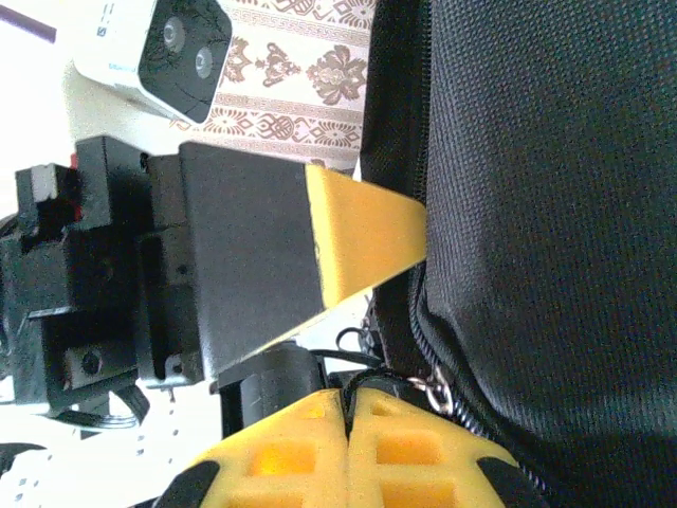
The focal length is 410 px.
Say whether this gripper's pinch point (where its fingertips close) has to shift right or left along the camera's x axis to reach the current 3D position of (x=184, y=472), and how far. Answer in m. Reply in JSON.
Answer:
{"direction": "left", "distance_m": 0.025}

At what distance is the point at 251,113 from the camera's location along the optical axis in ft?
1.584

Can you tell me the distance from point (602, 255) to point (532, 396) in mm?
34

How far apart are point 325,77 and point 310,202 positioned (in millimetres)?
426

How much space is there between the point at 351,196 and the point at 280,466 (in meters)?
0.060

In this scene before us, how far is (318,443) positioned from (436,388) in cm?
5.0

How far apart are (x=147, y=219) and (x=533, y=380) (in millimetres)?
104

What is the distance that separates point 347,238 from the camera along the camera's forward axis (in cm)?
9.9

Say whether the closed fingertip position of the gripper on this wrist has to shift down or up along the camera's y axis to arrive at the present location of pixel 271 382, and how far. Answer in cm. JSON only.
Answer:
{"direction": "down", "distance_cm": 5.5}

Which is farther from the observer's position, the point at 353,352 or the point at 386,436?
the point at 353,352

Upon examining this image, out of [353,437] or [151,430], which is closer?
[353,437]

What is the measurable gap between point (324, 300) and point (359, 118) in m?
0.462

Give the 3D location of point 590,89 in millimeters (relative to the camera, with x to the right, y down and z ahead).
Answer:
(47, -31, 77)

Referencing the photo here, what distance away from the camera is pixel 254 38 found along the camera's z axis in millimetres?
432

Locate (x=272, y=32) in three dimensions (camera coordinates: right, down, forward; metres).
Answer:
(-0.073, -0.234, 0.433)

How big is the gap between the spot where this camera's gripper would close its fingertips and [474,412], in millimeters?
32

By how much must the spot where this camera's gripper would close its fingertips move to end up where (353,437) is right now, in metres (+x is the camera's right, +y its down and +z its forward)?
(0.001, -0.005, -0.024)

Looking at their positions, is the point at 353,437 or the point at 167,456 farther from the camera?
the point at 167,456

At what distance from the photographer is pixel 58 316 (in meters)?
0.091

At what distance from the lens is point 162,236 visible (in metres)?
0.110

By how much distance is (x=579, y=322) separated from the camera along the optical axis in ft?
0.273

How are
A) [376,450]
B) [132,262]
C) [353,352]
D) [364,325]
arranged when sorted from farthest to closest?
[364,325], [353,352], [132,262], [376,450]

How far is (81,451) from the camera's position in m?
0.307

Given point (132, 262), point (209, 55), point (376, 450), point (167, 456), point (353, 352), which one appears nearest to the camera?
point (376, 450)

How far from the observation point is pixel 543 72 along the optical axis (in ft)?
0.266

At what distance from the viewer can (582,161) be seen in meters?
0.079

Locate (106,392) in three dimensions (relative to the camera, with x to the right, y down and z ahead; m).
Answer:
(-0.057, 0.034, 0.100)
